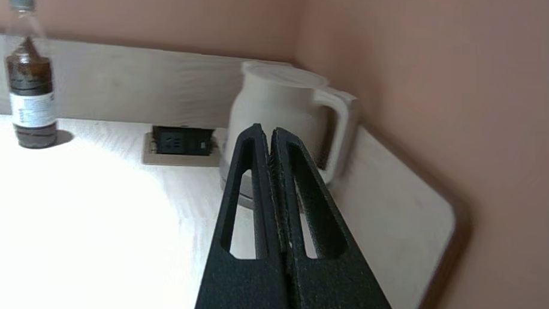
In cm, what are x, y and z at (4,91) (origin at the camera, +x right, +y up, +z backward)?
(-50.0, 11.7, -67.4)

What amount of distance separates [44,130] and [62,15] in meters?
0.220

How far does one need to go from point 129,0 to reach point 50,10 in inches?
5.50

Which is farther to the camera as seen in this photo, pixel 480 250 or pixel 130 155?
pixel 130 155

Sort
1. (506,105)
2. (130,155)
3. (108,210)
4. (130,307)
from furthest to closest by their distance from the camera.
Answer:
(130,155) > (108,210) > (130,307) > (506,105)

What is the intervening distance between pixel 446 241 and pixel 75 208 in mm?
432

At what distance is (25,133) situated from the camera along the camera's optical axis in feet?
1.923

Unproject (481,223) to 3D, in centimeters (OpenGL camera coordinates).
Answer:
(17.6, -5.9, -34.6)

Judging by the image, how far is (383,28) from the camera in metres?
0.493

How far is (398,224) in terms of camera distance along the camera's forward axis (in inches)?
16.56

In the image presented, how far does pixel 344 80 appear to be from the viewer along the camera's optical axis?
23.01 inches

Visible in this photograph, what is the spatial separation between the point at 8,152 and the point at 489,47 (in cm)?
65.4

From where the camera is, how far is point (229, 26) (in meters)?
0.739

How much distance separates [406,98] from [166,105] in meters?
0.484

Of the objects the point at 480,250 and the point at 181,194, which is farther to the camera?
the point at 181,194

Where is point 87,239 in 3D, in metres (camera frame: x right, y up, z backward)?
(-0.221, -0.100, -0.440)

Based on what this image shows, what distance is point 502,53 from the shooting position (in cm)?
33.2

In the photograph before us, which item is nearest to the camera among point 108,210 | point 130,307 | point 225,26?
point 130,307

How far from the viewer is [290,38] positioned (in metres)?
0.776

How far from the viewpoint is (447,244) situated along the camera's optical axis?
13.96 inches

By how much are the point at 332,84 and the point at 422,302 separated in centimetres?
34.8

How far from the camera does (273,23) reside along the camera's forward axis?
75.5 centimetres

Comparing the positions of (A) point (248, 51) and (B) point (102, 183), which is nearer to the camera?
(B) point (102, 183)
